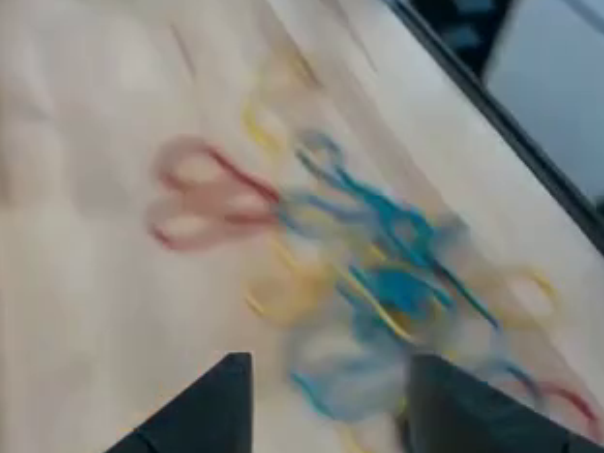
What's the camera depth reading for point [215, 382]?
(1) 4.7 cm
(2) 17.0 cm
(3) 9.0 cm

3

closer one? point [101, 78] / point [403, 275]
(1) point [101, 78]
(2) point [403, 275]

2

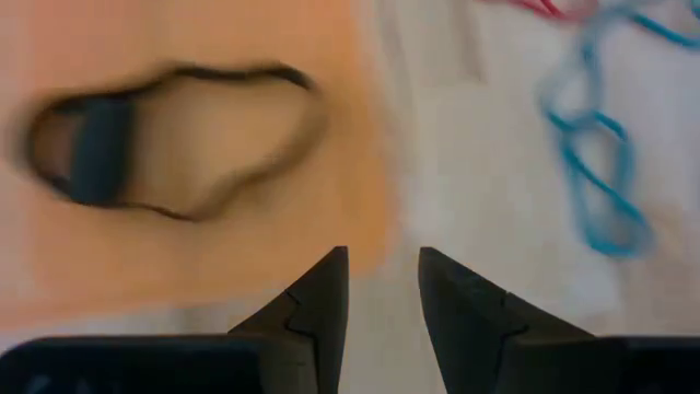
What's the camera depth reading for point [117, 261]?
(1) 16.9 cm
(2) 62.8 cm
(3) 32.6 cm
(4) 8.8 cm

1

